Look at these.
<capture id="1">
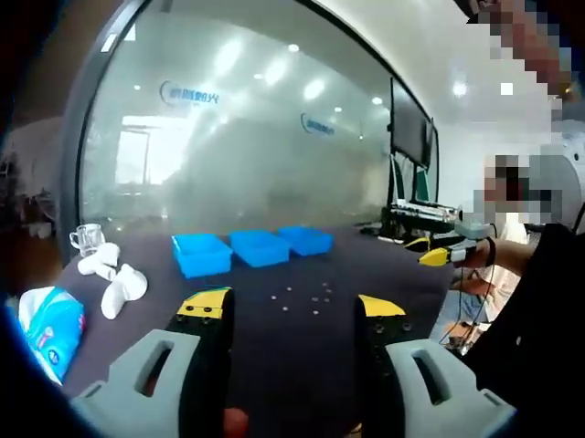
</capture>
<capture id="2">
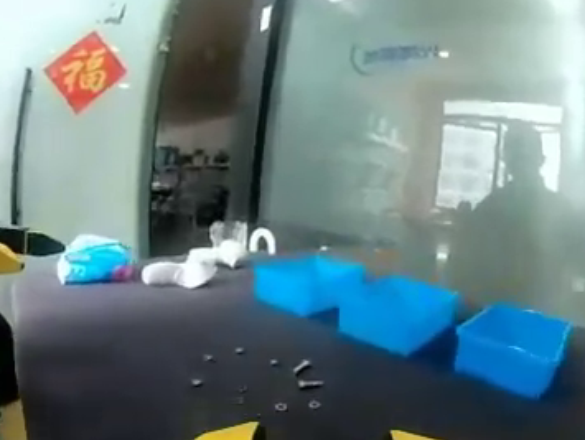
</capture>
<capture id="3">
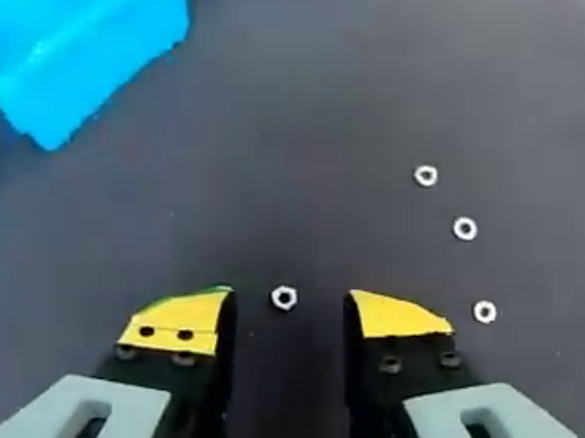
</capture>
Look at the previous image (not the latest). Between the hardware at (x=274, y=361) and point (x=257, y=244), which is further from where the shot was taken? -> point (x=257, y=244)
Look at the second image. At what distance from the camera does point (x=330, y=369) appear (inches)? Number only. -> 13.0
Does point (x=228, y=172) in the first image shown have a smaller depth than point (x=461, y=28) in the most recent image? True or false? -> False
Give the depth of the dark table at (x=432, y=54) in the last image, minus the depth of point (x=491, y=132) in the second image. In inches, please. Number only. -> -14.7
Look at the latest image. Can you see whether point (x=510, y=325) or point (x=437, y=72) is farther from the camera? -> point (x=437, y=72)
